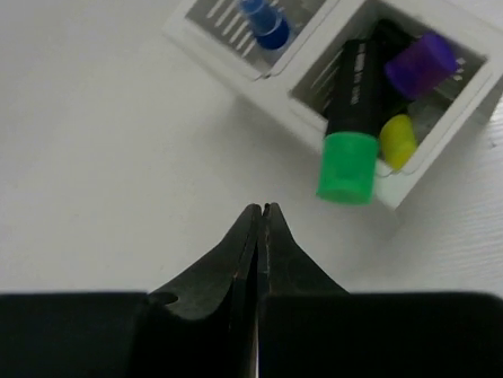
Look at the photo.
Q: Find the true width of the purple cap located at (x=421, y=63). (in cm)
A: approximately 3.4 centimetres
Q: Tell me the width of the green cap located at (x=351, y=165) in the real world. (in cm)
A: approximately 2.5 centimetres
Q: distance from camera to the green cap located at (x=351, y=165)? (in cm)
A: approximately 20.8 centimetres
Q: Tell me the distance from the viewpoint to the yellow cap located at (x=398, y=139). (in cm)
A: approximately 23.1 centimetres
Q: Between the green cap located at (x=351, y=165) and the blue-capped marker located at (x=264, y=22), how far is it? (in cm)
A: approximately 10.2 centimetres
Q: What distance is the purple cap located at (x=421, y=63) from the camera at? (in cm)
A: approximately 23.1 centimetres
